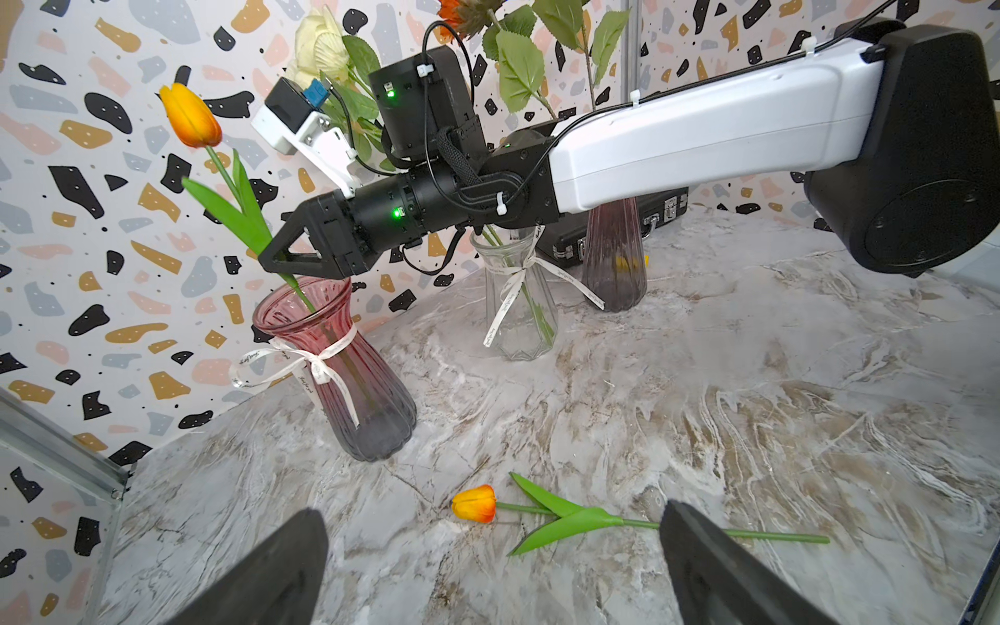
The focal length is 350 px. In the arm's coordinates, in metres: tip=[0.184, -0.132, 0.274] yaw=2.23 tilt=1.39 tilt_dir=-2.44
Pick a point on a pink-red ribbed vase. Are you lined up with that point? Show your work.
Pink-red ribbed vase: pixel (350, 376)
Spot straight below the gripper: below the image
Error right in the image ≈ -0.188 m
Error up in the image ≈ 0.227 m
Image right, in the arm's axes = (cos(yaw), sin(yaw)) = (cos(2.23), sin(2.23)) = (-0.612, 0.790)
Image up, in the arm's axes = (-sin(yaw), cos(yaw)) = (-0.790, -0.612)
Move = error right × image right + error up × image up = -0.188 × (-0.612, 0.790) + 0.227 × (-0.790, -0.612) = (-0.064, -0.287) m
New position = tip + move = (0.184, -0.132) + (-0.064, -0.287) = (0.120, -0.419) m
Distance to move = √((-0.064)² + (-0.287)²) = 0.294 m
Lined up (within 0.02 m)? 0.294 ≥ 0.02, so no
